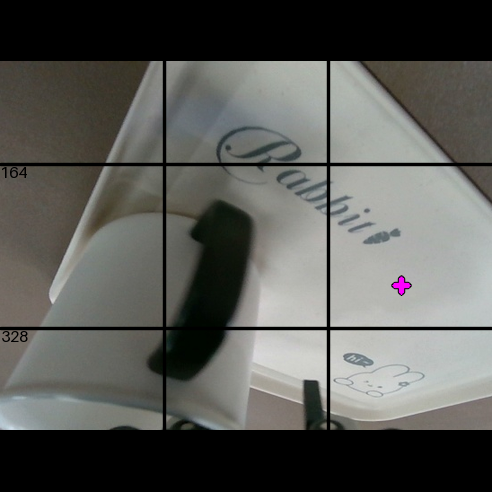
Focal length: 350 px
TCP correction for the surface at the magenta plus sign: 72 mm right, then 57 mm up
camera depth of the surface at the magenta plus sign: 189 mm
